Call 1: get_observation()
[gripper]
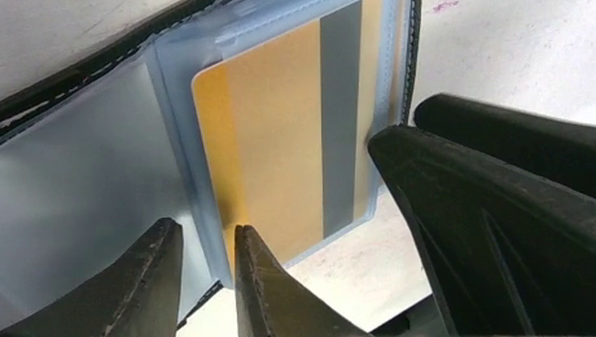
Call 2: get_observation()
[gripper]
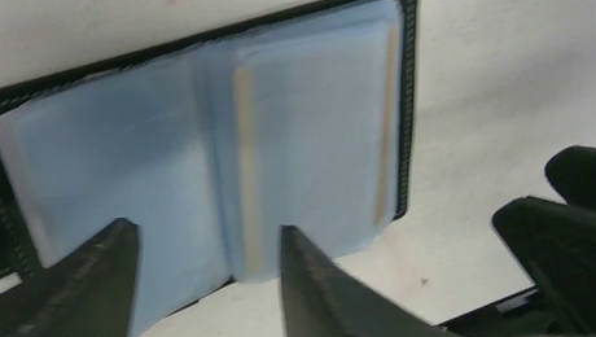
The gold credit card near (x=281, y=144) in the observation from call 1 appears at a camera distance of 15.2 centimeters.
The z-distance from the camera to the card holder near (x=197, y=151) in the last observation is 18.6 centimeters.
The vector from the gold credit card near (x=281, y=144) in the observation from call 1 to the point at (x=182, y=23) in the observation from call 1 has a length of 4.4 centimeters.
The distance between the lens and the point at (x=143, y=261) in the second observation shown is 19.2 centimeters.
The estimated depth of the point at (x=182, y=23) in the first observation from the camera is 12.3 centimeters.
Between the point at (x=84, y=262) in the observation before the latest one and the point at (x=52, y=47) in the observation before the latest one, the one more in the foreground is the point at (x=52, y=47) in the observation before the latest one.
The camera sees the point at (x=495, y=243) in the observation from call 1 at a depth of 15.2 centimeters.
